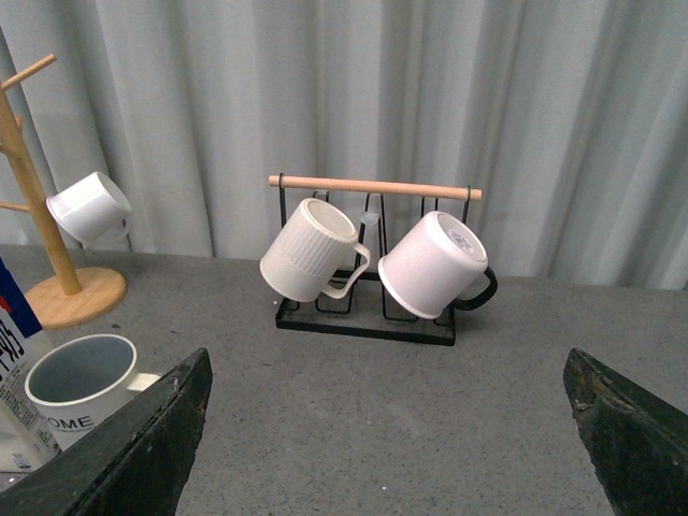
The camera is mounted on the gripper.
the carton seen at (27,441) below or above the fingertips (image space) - below
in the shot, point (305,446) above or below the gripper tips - below
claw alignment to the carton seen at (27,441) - left by 27 centimetres, down by 23 centimetres
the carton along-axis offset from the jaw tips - 15 centimetres
